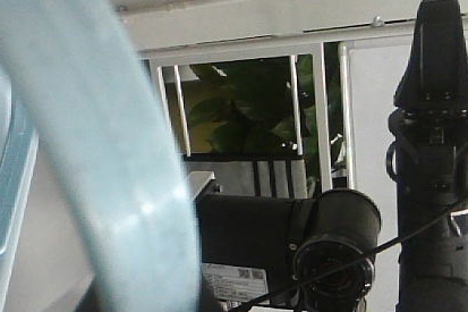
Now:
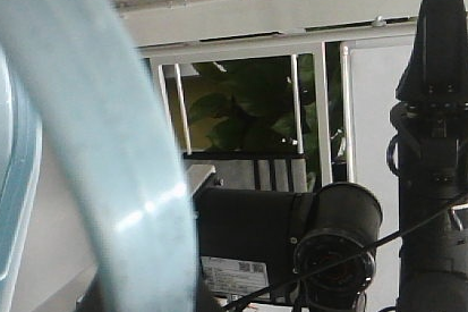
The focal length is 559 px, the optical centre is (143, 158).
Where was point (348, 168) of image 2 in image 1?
[348, 173]
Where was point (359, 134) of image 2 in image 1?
[359, 138]
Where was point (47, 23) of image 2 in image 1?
moved
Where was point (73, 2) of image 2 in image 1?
moved
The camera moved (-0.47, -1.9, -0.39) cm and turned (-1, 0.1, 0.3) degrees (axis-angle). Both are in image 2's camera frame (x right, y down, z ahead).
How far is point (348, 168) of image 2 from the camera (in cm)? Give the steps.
Match in image 1: (348, 173)
Lens distortion: small
Without the rotation = (348, 173) rotated by (1, -0.1, -0.3) degrees = (347, 162)
Shift in y = 162 − 168 = -6 px, too small to triangulate
Depth ≈ 118.1 cm
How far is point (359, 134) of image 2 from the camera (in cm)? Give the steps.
Match in image 1: (359, 138)
Lens distortion: small
Without the rotation = (359, 138) rotated by (1, -0.1, -0.3) degrees = (358, 127)
Shift in y = 127 − 134 = -7 px, too small to triangulate
Depth ≈ 112.3 cm
